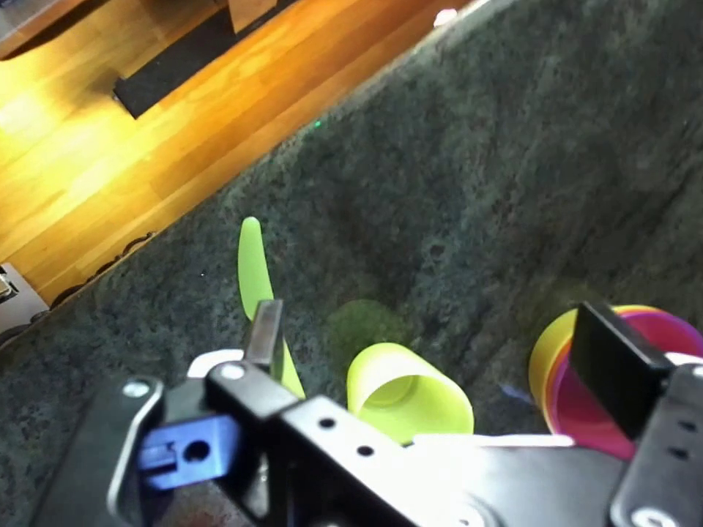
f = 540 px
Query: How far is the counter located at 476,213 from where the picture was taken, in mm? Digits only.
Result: 396
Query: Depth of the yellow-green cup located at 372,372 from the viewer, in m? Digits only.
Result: 0.349
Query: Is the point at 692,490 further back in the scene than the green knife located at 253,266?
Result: no
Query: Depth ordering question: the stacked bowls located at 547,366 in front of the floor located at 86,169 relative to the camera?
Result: yes
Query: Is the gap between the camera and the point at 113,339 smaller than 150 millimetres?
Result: no
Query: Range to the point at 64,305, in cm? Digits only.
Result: 36.8
